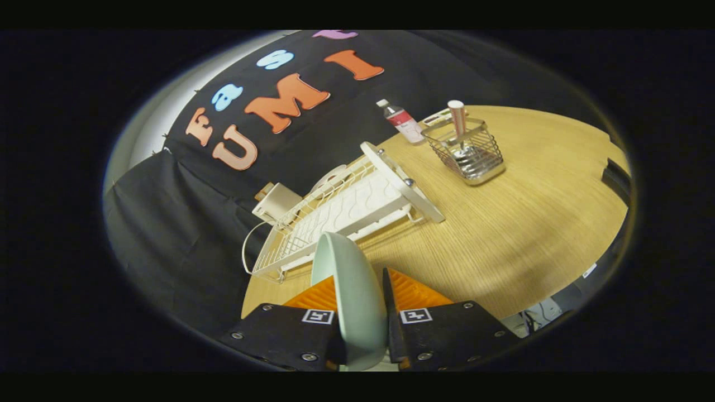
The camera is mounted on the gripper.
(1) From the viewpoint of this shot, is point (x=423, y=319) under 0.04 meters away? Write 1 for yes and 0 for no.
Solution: 0
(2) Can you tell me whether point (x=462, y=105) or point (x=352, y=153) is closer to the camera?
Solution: Point (x=462, y=105).
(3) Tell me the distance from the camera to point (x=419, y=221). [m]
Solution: ~0.24 meters.
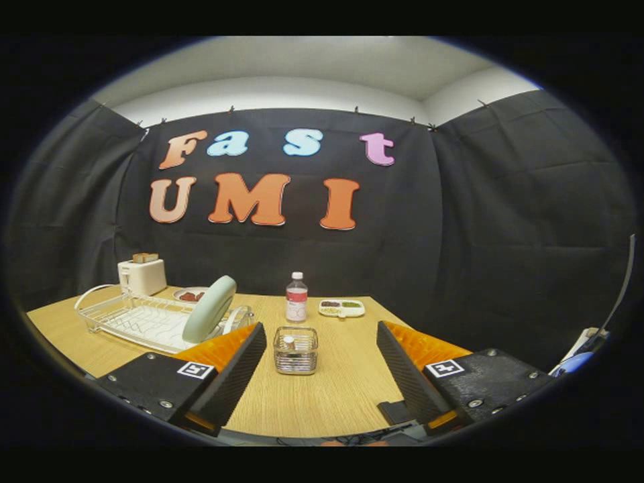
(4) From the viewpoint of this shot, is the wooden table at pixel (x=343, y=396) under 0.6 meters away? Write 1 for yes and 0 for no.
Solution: 1
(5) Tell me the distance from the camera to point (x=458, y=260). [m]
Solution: ~0.86 meters.
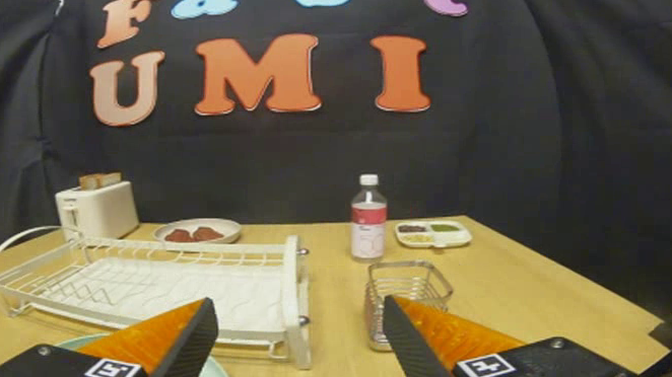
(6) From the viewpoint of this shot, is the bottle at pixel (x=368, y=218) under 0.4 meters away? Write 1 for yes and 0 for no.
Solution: 0
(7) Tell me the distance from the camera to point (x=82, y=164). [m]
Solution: ~0.84 meters.
